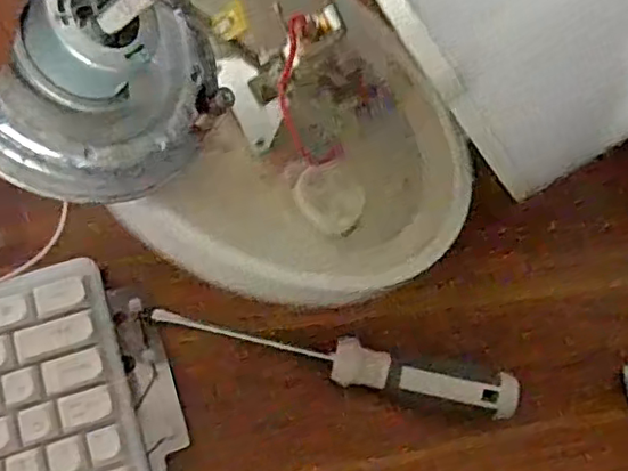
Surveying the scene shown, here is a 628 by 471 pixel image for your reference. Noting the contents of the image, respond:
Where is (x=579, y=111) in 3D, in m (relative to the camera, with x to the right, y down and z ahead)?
(0.084, -0.039, 0.224)

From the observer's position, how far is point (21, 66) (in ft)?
0.728

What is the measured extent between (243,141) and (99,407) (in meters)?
0.140

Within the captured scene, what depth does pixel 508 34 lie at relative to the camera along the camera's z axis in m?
0.199

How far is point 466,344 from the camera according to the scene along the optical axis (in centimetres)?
35.7

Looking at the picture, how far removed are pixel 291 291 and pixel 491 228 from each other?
13.8 cm

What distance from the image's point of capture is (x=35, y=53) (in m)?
0.226

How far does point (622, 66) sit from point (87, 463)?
0.266 m

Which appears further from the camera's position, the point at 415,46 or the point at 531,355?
the point at 531,355

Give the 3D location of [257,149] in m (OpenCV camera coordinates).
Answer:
(-0.025, -0.038, 0.303)

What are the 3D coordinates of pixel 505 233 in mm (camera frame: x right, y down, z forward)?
(101, -1, 371)

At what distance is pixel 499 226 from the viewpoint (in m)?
0.371

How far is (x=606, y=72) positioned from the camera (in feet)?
0.702

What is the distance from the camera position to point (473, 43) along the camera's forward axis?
200 millimetres

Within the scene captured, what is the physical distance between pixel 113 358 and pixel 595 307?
0.812 feet

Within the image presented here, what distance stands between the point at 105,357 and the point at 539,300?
0.732 ft

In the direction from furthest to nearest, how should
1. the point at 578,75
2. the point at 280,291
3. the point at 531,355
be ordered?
the point at 531,355 > the point at 280,291 > the point at 578,75

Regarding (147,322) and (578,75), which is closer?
(578,75)

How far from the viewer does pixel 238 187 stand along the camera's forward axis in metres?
0.296

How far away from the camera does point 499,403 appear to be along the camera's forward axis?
0.326m

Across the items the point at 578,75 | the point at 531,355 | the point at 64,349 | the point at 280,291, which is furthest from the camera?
the point at 531,355

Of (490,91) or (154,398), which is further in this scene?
(154,398)
